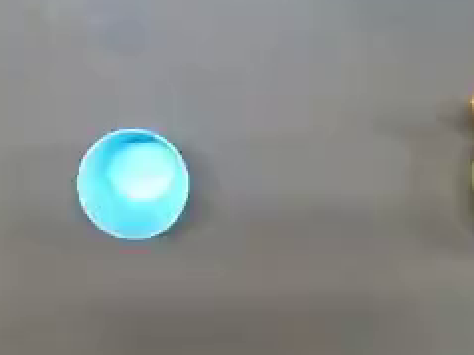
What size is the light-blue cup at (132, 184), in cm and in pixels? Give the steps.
Real size ~ 8.0 cm
Edge pixels: (78, 184), (189, 184)
Size in the image = 189 - 78 = 111 px
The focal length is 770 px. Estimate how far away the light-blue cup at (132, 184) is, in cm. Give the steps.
Distance from the camera = focal length * real size / size in the image = 770 * 8.0 / 111 = 55.5 cm
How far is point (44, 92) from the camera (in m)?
0.605
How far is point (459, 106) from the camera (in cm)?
58.9
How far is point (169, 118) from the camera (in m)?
0.602
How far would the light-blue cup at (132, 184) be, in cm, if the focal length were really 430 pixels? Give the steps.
Distance from the camera = focal length * real size / size in the image = 430 * 8.0 / 111 = 31.0 cm
